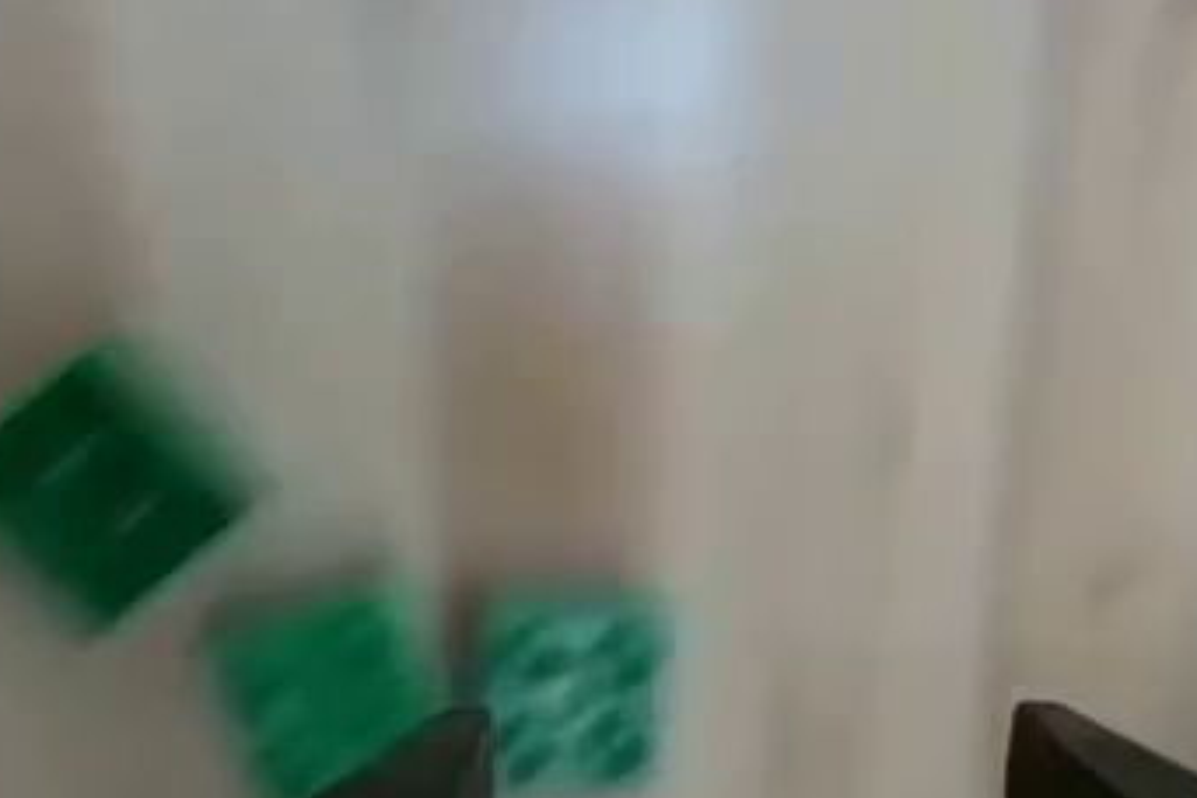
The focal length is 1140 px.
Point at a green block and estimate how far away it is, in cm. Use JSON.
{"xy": [85, 477], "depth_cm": 15.6}
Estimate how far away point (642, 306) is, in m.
0.19
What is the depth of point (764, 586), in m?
0.21
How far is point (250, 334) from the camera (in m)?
0.18
